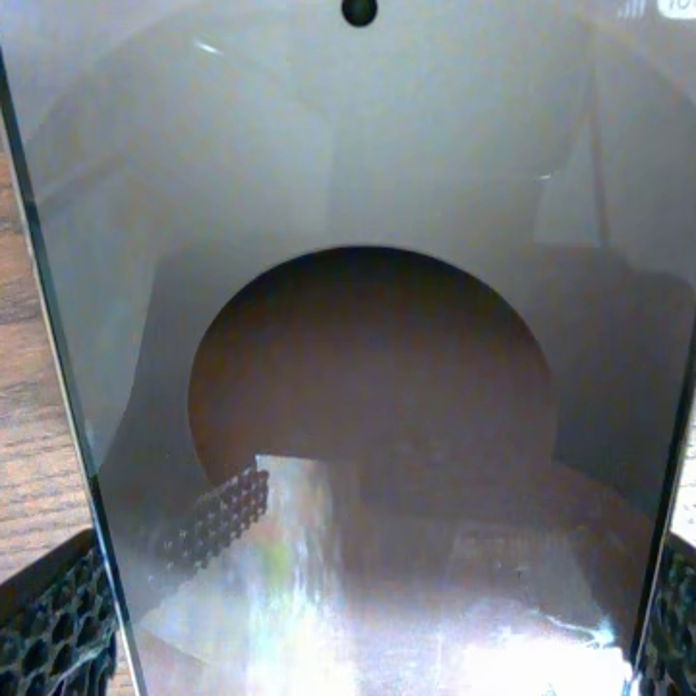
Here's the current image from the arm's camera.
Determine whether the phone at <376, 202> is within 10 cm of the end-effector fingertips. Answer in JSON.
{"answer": true}

